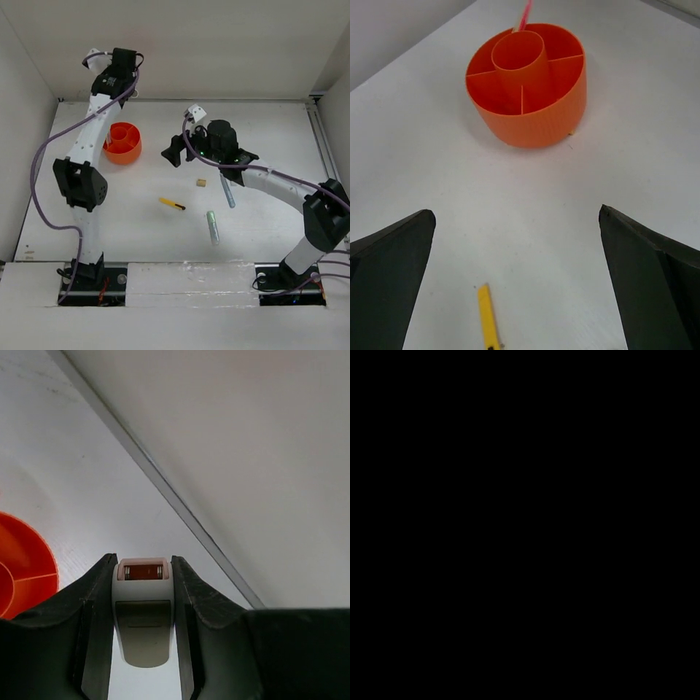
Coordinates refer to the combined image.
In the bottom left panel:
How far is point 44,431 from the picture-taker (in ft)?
1.230

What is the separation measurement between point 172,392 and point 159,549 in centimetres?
23.6

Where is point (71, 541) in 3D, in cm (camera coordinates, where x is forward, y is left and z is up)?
(38.9, 14.4, -2.3)

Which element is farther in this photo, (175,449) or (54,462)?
(175,449)

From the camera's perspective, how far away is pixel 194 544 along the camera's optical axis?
51.2 cm

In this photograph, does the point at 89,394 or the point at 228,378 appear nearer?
the point at 228,378

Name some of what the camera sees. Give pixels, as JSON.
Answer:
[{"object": "white eraser", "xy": [141, 627]}]

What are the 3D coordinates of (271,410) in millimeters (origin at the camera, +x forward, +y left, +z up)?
(288, -94, 114)

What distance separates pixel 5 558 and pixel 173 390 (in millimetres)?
270

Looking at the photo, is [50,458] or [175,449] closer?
[50,458]

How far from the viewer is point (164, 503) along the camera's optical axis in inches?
18.86

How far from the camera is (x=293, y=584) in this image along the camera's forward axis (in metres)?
0.492

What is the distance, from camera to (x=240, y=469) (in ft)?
1.233

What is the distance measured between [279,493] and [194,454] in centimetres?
12.7

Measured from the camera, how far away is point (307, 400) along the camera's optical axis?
0.261 metres

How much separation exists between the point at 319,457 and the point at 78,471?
0.987 feet

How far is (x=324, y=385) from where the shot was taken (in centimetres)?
24.4

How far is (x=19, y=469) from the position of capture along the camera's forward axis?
35.6cm
